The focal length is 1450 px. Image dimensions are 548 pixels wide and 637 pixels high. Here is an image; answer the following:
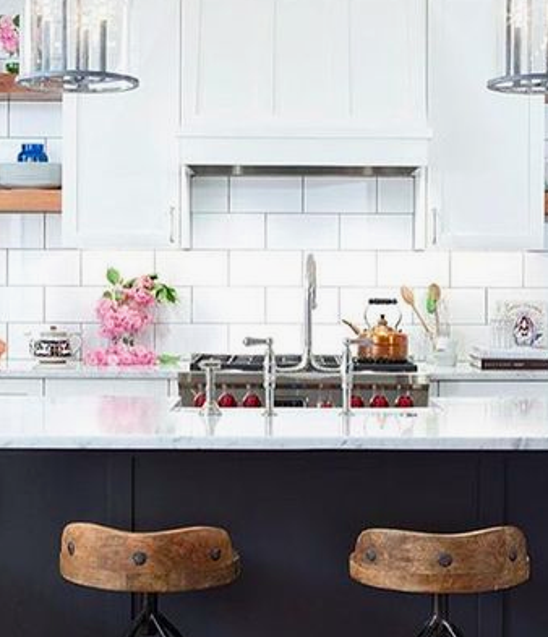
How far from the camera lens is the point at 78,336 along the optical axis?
20.8 ft

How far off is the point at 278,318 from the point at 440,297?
0.71 meters

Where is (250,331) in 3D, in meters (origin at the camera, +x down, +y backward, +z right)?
(0.06, -6.34, -0.10)

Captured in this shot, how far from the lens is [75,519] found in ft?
12.2

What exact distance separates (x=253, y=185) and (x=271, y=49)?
630 millimetres

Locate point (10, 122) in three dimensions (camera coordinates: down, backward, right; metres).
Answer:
(-0.85, -6.35, -1.15)

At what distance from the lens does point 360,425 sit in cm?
371

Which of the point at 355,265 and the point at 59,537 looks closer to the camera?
the point at 59,537

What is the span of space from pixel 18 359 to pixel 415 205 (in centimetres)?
185

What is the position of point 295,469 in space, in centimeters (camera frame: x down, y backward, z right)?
(39, -370, 6)

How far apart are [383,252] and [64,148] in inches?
56.6

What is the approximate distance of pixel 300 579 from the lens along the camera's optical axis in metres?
3.70

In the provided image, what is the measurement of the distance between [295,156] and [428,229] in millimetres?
630

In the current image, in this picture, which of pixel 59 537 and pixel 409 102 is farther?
pixel 409 102

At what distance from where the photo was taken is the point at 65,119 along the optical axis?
6022 mm

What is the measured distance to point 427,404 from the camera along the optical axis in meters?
5.48

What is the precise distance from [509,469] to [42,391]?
2.59 meters

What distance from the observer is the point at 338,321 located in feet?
20.8

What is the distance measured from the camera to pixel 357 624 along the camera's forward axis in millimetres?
3697

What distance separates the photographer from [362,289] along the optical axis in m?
6.33

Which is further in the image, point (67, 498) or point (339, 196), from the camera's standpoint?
point (339, 196)
